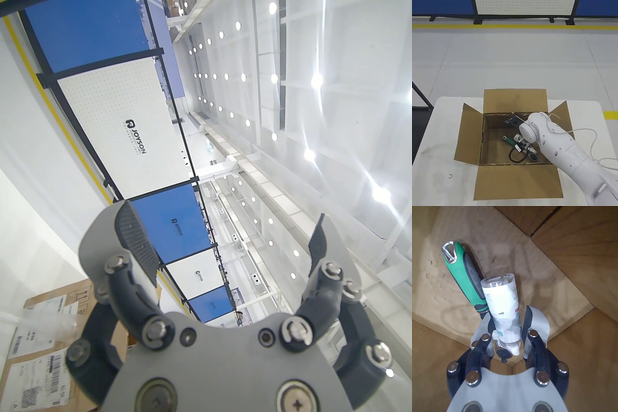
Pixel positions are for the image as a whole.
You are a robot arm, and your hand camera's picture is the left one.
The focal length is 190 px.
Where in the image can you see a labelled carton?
(44, 351)

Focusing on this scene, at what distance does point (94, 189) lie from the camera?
89.02 inches

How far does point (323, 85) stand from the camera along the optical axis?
23.036 feet

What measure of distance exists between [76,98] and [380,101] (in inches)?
326.58

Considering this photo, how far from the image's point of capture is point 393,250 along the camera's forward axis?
6.555 meters

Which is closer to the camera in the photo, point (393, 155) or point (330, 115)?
point (393, 155)

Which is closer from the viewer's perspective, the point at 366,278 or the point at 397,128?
the point at 397,128

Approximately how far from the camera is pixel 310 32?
663.7cm

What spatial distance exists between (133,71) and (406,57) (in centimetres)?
729.9

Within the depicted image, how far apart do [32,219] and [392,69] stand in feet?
27.642

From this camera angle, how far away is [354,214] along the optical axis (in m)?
7.652

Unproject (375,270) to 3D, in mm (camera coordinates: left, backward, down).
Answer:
(-7345, -7093, 2866)

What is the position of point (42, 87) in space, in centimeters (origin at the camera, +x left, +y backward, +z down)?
(156.9, -182.3, -113.2)

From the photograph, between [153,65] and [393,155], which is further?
[393,155]

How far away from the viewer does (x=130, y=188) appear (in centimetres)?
264.2

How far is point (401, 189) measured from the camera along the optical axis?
222.42 inches

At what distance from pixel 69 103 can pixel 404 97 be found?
8.113 meters

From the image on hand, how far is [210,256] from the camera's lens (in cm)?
377.7
